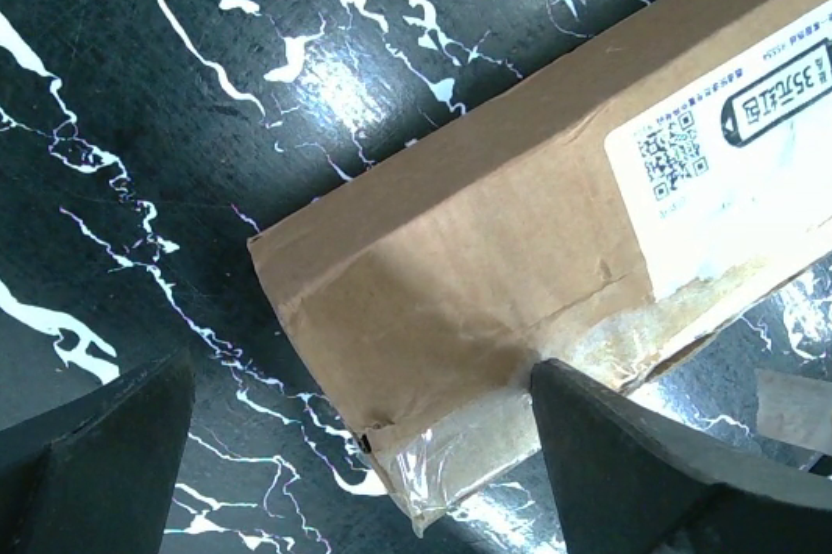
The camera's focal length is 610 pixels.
Q1. Which side should I shove the box located at <598, 217> from, right or left, so it slides out of the frame across the closer side edge?
A1. left

Q2. Suppose someone pokes the box located at <598, 217> so it slides right in the picture; does it go away from the centre or toward the centre of the frame?
A2. away from the centre

